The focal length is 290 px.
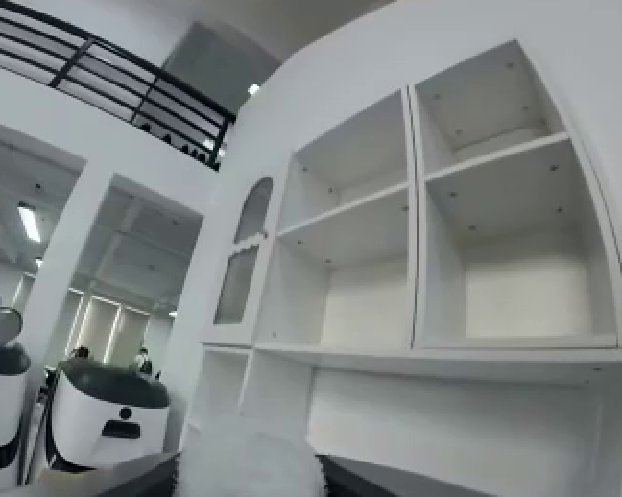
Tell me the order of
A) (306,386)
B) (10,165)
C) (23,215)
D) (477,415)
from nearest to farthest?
(477,415)
(306,386)
(10,165)
(23,215)

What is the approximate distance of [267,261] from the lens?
0.758 meters

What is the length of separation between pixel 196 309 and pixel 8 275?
5856 mm

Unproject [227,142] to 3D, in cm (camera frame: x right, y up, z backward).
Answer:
(-73.4, 99.5, -260.2)

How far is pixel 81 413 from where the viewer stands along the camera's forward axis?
0.759 metres

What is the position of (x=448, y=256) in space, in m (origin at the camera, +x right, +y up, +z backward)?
(0.266, -0.008, -0.558)

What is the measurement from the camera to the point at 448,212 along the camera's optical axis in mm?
586

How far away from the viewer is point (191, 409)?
2.400 ft

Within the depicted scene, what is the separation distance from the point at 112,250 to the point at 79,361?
2.903 metres

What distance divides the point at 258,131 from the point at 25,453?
93.61 inches

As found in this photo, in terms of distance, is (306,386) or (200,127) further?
(200,127)

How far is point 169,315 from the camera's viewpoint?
572.8cm

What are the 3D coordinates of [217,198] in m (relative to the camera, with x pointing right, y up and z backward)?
(-0.680, 0.390, -2.111)

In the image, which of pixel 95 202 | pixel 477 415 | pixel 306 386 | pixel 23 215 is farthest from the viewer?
pixel 23 215

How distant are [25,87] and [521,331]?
2854mm

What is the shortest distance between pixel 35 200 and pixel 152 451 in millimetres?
2835

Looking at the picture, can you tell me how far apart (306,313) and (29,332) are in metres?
1.646

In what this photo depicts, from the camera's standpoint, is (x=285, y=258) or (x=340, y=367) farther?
(x=285, y=258)

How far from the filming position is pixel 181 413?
121.3 cm

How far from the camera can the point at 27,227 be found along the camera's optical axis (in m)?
2.430

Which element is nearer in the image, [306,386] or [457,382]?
[457,382]

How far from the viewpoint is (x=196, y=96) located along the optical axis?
2.594m

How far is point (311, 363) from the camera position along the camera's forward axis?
2.406ft
